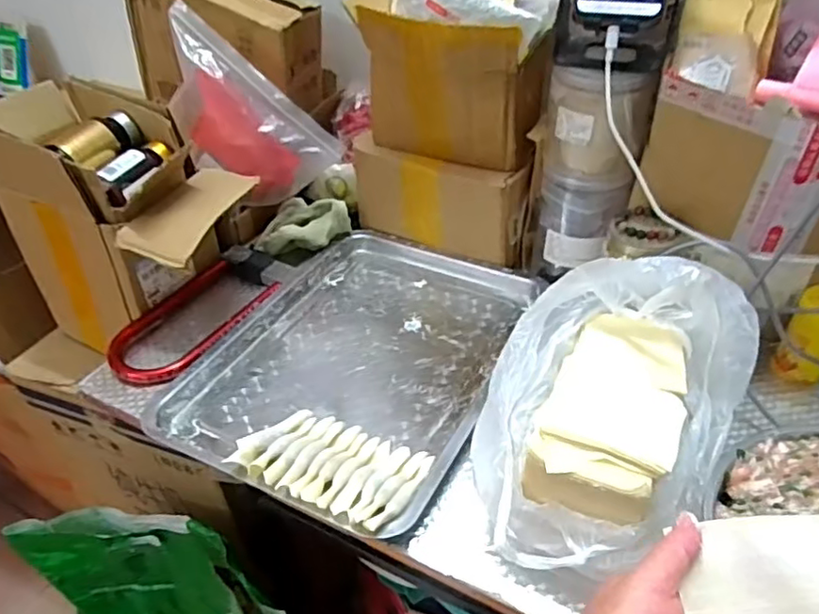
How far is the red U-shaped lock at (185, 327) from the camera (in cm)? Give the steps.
Edge pixels: (120, 382), (283, 261)
Actual span ≈ 22.9 cm
Span in the image = √((283 − 120)² + (382 − 261)²) = 203 px
Focal length ≈ 620 px
Distance from the camera = focal length × actual span / span in the image = 620 × 22.9 / 203 = 69.9 cm
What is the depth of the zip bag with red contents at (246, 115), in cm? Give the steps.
Edge pixels: (169, 8), (340, 162)
Actual span ≈ 27.4 cm
Span in the image = √((340 − 169)² + (162 − 8)²) = 230 px
Distance from the camera = focal length × actual span / span in the image = 620 × 27.4 / 230 = 73.9 cm
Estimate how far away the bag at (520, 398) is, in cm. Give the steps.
Edge pixels: (605, 257), (605, 577)
Actual span ≈ 23.9 cm
Span in the image = 577 − 257 = 320 px
Distance from the camera = focal length × actual span / span in the image = 620 × 23.9 / 320 = 46.3 cm
